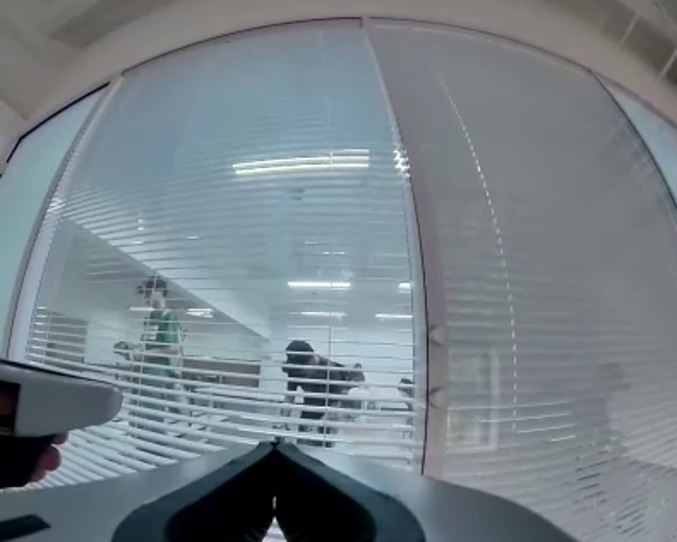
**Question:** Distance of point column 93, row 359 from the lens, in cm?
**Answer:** From the lens, point column 93, row 359 is about 36.0 centimetres away.

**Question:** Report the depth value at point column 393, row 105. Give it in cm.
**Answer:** From the lens, point column 393, row 105 is about 60.7 centimetres away.

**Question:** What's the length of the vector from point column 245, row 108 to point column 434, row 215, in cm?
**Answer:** A string stretched from point column 245, row 108 to point column 434, row 215 would measure 53.6 centimetres.

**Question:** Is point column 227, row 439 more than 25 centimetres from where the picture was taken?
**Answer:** yes

